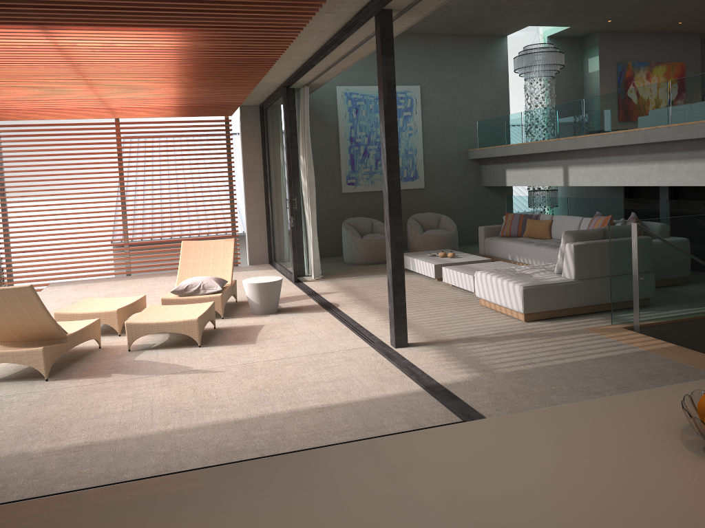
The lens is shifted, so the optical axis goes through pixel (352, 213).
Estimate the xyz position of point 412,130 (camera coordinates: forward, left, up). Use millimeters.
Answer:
(12129, -1187, 1638)

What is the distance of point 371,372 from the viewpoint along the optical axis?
189 inches

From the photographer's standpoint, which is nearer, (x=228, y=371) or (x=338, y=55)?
(x=228, y=371)

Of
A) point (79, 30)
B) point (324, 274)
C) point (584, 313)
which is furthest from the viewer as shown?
point (324, 274)

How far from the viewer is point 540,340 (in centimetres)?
538

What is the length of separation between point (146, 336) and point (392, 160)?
127 inches

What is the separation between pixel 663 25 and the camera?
12.4 meters

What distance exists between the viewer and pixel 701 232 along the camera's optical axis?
603 cm

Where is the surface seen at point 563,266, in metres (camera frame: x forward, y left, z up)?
(6.28, -2.18, -0.55)

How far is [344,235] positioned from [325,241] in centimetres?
113

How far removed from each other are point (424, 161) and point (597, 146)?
13.5ft

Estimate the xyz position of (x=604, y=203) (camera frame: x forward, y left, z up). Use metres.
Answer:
(9.85, -4.08, 0.16)

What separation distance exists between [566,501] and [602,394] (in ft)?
10.6

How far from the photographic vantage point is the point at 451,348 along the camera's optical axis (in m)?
5.29

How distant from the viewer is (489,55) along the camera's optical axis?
12577 millimetres

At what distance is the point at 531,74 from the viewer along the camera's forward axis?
12.7 m

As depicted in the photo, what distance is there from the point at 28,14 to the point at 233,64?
2381 mm

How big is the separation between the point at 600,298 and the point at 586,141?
348 cm

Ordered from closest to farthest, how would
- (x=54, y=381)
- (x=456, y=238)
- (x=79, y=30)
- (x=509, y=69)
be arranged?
(x=79, y=30) < (x=54, y=381) < (x=456, y=238) < (x=509, y=69)

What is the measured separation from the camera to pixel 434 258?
914 cm

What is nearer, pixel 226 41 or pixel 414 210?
pixel 226 41

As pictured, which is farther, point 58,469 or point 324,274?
point 324,274

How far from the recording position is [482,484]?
1.22 m
